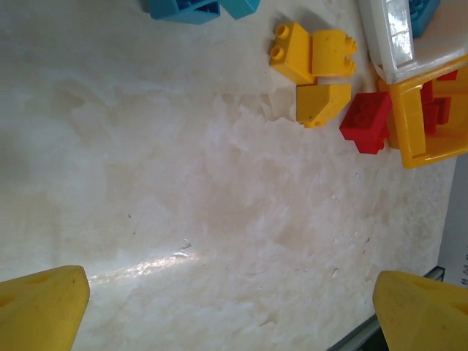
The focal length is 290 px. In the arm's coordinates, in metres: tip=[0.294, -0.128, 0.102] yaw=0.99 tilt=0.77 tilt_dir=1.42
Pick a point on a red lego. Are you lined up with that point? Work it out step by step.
Red lego: at (363, 126)
Where the gripper would land if lowered vertically: (124, 219)
Gap right in the picture ≈ 0.220 m
Gap up in the picture ≈ 0.056 m
Picture right, in the arm's axes = (cos(yaw), sin(yaw)) = (cos(0.99), sin(0.99)) = (0.549, 0.836)
Picture up, in the arm's axes = (-sin(yaw), cos(yaw)) = (-0.836, 0.549)
Move = gap right × picture right + gap up × picture up = 0.220 × (0.549, 0.836) + 0.056 × (-0.836, 0.549) = (0.074, 0.215) m
Goal = tip + move = (0.294, -0.128) + (0.074, 0.215) = (0.368, 0.087) m
Length of the move = √(0.074² + 0.215²) = 0.227 m
Lined up (within 0.02 m)? 0.227 ≥ 0.02, so no
